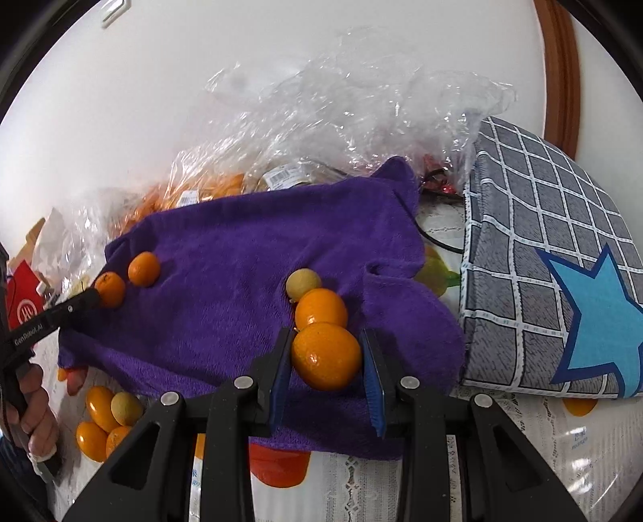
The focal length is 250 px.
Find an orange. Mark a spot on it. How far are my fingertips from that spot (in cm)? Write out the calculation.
Where the fingertips would meet: at (329, 340), depth ≈ 12.9 cm
Orange: at (324, 352), depth ≈ 9.6 cm
Forward = object depth - fingertip depth = 9.6 - 12.9 = -3.3 cm
Right of the fingertips ≈ -0.2 cm
Down from the fingertips ≈ -0.4 cm
Straight-line distance = sqrt(forward^2 + right^2 + down^2) = sqrt((-3.3)^2 + (-0.2)^2 + (-0.4)^2) = 3.3 cm
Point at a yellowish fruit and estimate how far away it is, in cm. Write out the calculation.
Pixel: (304, 280)
Edge pixels: (286, 292), (316, 273)
Apparent size = sqrt((316 - 286)^2 + (292 - 273)^2) = 36 px
Real size ≈ 2.5 cm
Distance from the camera = focal length * real size / apparent size = 250 * 2.5 / 36 = 17.4 cm
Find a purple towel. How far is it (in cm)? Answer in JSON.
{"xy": [217, 307], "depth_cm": 18.7}
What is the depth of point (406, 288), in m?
0.13
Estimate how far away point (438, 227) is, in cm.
22.5
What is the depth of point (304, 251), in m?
0.22
